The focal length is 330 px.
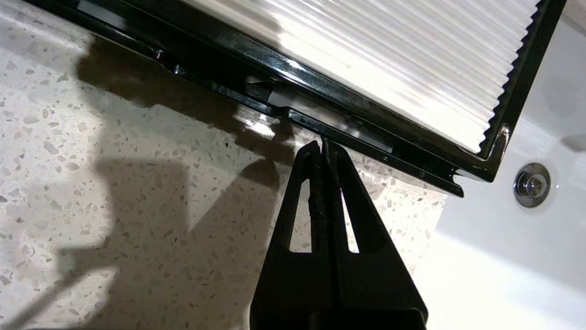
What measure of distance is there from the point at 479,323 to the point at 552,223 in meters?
0.171

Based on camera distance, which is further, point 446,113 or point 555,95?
point 555,95

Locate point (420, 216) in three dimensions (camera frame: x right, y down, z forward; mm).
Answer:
(81, 33, 206)

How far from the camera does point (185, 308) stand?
0.171m

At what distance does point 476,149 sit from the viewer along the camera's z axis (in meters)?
0.128

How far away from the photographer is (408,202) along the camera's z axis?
0.669 ft

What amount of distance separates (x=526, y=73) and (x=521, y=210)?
361 mm

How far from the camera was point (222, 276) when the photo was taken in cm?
17.5

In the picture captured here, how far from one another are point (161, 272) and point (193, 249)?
0.76 inches

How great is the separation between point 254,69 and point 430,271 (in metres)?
0.355

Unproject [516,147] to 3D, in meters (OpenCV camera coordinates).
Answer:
(0.284, -0.022, 0.407)

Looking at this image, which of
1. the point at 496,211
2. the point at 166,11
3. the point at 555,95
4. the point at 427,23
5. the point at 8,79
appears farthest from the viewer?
the point at 496,211

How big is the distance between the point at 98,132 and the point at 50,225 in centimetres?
4.9

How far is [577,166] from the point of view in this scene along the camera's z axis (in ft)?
1.392

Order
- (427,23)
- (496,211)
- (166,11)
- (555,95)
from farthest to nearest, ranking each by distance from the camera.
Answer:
(496,211), (555,95), (427,23), (166,11)

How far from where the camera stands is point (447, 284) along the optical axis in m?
0.381

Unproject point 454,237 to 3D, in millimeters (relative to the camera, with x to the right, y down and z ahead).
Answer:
(196, 87, 388)

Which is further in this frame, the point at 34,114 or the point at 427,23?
the point at 34,114

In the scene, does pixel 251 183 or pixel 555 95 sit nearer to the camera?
pixel 251 183

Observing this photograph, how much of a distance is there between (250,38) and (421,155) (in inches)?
3.16

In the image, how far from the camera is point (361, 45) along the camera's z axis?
0.115 m

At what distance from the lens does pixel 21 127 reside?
146 mm

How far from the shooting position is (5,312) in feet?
0.493
